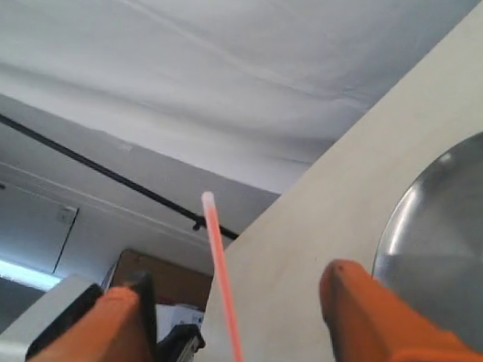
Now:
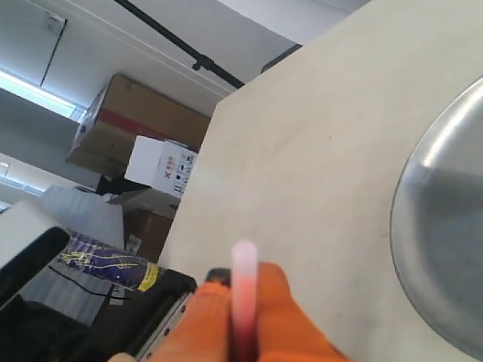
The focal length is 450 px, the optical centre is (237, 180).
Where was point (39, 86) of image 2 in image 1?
[52, 273]
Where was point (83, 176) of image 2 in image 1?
hidden
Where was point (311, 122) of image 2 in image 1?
[298, 250]
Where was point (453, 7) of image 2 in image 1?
[384, 141]
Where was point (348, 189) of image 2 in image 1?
hidden
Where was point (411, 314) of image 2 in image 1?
out of view
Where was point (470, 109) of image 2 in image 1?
[409, 209]
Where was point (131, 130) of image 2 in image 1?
hidden
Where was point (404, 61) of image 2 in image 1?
[359, 186]
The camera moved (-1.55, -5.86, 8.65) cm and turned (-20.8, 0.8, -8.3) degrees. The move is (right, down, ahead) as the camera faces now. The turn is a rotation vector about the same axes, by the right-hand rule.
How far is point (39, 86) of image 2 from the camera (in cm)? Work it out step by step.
Same point in image 1: (52, 273)
Lens distortion: small
With the camera's turn undone = (52, 273) rotated by (20.8, -0.8, 8.3) degrees = (44, 80)
Disparity in y = 80 - 86 = -6 px, too small to triangulate
Depth ≈ 260.1 cm
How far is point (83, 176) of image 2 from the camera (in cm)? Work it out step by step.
Same point in image 1: hidden, so can't triangulate
Depth ≈ 328.1 cm
